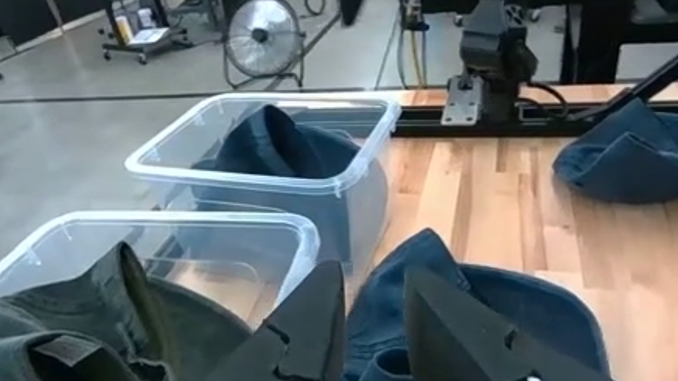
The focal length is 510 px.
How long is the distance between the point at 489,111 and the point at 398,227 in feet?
0.859

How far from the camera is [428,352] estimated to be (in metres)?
0.085

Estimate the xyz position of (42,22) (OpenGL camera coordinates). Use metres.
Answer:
(-3.172, 1.797, -5.329)

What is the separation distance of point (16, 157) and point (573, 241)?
144.13 inches

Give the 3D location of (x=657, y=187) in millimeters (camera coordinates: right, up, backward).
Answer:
(346, 3, -547)

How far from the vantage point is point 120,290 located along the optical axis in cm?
41.1

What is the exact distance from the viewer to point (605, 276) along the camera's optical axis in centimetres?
48.9

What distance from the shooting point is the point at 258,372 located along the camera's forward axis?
0.062 metres

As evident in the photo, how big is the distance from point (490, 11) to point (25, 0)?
592.6 cm

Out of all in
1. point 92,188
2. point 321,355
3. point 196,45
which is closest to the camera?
point 321,355

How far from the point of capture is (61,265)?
0.434m

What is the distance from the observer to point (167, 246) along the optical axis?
426mm

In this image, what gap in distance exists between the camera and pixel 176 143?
22.77 inches

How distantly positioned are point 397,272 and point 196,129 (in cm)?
31.5

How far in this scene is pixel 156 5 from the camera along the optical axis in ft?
15.084

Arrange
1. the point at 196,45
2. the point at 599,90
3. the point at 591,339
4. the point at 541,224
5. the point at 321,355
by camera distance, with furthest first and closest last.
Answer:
1. the point at 196,45
2. the point at 599,90
3. the point at 541,224
4. the point at 591,339
5. the point at 321,355

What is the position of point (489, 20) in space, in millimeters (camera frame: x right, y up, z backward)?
(198, 223, -668)

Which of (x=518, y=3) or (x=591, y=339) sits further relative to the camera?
(x=518, y=3)

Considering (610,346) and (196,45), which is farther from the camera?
(196,45)

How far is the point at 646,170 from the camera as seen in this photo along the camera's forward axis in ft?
1.749

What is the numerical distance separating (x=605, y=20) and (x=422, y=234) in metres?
0.733

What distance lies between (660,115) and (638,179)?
0.490 ft
